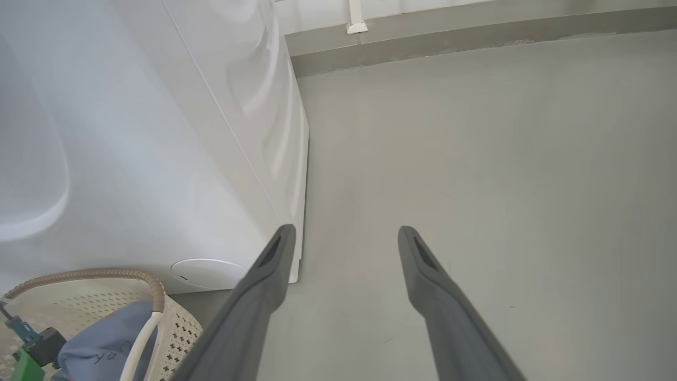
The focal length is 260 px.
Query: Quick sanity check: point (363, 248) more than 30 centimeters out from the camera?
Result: yep
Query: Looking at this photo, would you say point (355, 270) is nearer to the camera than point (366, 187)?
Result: yep
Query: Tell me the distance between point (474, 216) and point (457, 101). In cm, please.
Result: 36.2 centimeters
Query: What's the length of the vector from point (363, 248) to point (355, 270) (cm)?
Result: 4.1 centimeters
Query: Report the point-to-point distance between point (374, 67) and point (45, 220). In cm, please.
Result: 85.7 centimeters
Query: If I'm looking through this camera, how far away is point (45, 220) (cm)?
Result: 27.0 centimeters
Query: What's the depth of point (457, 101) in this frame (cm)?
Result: 67.1 centimeters
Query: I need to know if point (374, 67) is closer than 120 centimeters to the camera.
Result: yep
